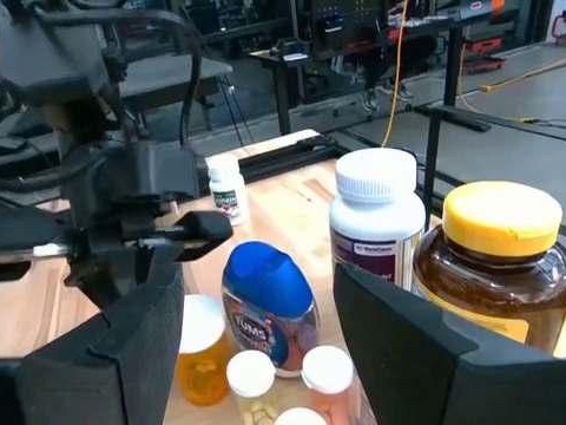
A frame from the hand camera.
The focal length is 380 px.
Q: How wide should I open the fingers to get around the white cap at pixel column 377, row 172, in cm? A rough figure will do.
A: Something like 5 centimetres.
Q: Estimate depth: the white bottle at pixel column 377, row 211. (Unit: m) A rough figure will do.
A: It's roughly 0.24 metres from the lens.
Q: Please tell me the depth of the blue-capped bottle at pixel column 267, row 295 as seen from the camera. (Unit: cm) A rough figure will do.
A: The depth is 23 centimetres.
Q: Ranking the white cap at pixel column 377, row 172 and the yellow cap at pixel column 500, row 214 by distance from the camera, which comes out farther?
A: I'd go with the white cap.
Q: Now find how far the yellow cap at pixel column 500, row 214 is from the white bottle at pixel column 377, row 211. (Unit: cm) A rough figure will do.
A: Roughly 8 centimetres.
